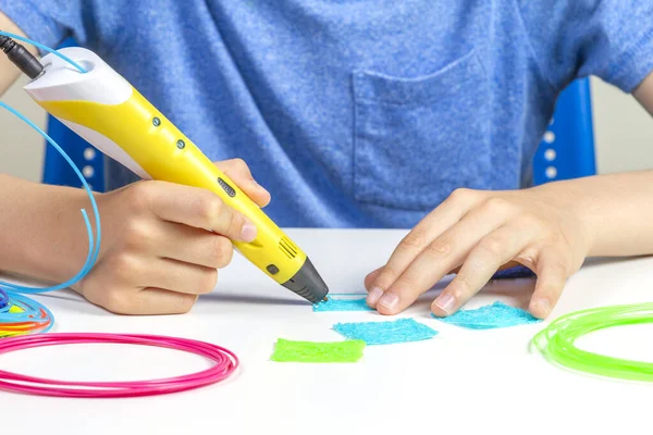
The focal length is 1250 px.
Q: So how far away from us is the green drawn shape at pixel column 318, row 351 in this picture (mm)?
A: Somewhere near 522 millimeters.
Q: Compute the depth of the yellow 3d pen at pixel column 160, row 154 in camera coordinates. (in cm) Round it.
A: 57 centimeters or so.
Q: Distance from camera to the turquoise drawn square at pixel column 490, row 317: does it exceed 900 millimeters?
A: No
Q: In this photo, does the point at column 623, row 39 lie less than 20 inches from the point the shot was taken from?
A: No
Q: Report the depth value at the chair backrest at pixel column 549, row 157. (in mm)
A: The camera is 980 millimeters from the chair backrest at pixel column 549, row 157.
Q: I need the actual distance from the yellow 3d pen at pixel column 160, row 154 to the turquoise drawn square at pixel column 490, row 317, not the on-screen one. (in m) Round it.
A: They're about 0.17 meters apart.
